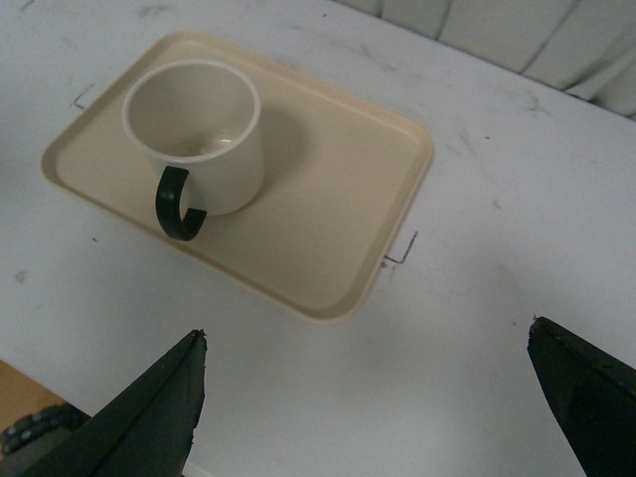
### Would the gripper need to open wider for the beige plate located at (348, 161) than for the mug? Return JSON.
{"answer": "yes"}

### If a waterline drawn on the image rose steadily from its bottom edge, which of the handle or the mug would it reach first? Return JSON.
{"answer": "the handle"}

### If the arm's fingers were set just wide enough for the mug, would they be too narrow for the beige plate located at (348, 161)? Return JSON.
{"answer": "yes"}

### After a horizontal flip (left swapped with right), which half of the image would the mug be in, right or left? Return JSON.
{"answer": "right"}

